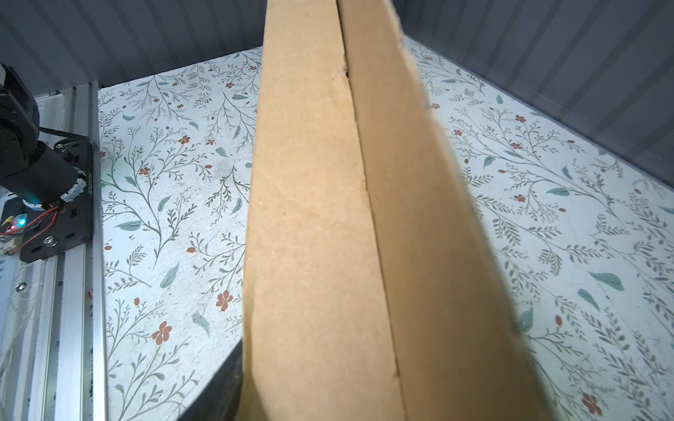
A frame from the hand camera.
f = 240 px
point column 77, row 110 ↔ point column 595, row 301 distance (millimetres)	835
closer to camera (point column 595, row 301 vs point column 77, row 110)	point column 595, row 301
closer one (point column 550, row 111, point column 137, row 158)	point column 137, row 158
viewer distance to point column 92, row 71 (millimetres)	498
